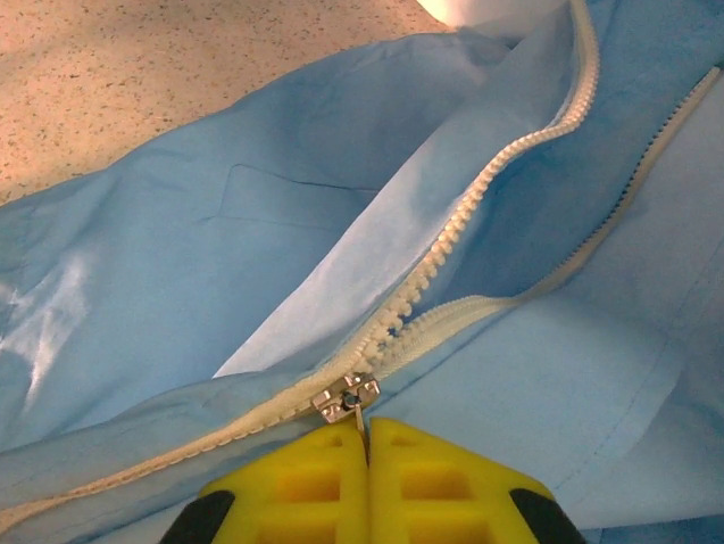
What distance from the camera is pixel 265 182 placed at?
10.10 inches

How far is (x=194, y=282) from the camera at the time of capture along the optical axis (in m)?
0.24

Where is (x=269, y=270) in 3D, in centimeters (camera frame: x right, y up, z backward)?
(-4.8, 0.1, -23.4)

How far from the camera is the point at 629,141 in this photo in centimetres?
21.7

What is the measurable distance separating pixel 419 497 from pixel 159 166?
254 mm

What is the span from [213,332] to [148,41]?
0.724 ft

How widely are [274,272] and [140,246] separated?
3.14 inches

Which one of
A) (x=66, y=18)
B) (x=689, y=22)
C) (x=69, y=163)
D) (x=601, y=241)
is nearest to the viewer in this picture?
(x=601, y=241)

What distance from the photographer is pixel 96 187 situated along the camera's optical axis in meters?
0.26

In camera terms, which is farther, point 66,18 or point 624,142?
point 66,18

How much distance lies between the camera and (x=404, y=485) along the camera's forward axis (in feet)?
0.23

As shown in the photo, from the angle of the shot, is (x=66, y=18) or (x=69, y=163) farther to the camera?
(x=66, y=18)

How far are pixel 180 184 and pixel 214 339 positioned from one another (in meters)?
0.10

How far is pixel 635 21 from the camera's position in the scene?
23.7 centimetres

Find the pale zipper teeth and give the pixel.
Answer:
(167,461)

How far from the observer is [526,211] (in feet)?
0.69

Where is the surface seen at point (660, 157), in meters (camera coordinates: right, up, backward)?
(0.142, 0.054, -0.209)

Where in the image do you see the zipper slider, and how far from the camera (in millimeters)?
(346, 400), 100 millimeters

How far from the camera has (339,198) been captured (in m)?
0.25
